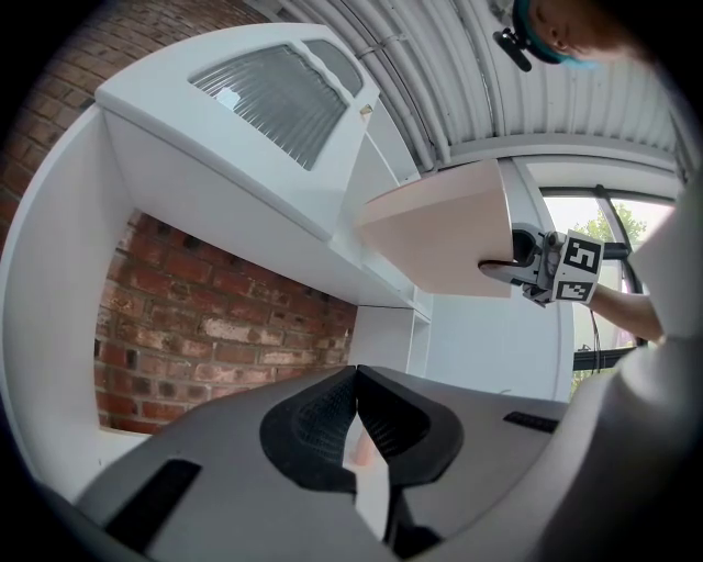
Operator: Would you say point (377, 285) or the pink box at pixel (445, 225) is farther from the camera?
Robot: point (377, 285)
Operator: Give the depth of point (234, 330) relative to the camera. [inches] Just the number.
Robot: 14.3
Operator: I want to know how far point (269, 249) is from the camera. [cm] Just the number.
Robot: 26.3
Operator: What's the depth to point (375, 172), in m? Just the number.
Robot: 0.414
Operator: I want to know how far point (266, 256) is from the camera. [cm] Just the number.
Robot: 29.9
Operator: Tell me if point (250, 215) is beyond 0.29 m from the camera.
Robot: No.
